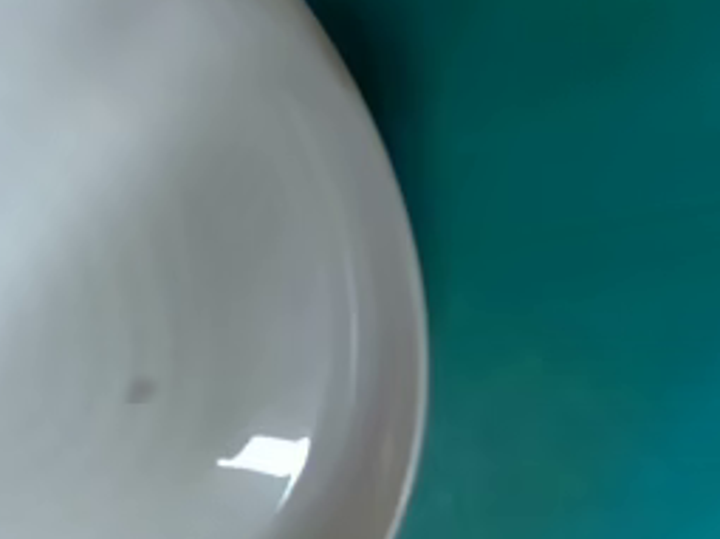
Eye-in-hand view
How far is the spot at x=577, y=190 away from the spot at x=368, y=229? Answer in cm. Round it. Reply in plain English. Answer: ~3 cm
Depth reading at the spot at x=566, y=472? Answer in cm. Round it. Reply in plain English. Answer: The camera is 16 cm from the spot at x=566, y=472.
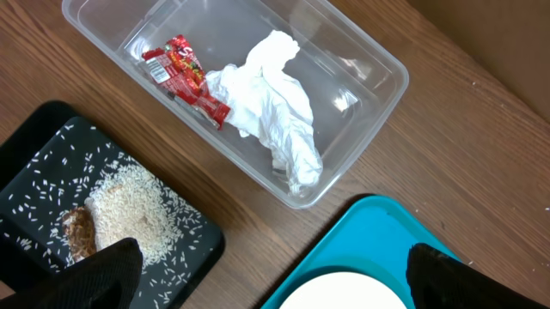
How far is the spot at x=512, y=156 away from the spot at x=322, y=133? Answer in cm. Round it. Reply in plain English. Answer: ~28 cm
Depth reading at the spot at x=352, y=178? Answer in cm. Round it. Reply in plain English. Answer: The camera is 38 cm from the spot at x=352, y=178.
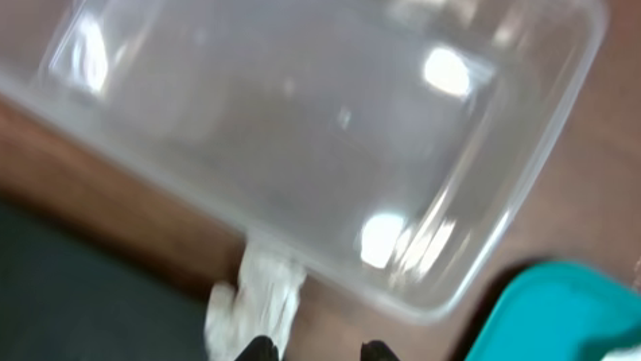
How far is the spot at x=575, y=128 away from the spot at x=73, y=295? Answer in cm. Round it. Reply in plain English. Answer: ~38 cm
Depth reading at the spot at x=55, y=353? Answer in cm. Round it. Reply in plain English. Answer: The camera is 30 cm from the spot at x=55, y=353.
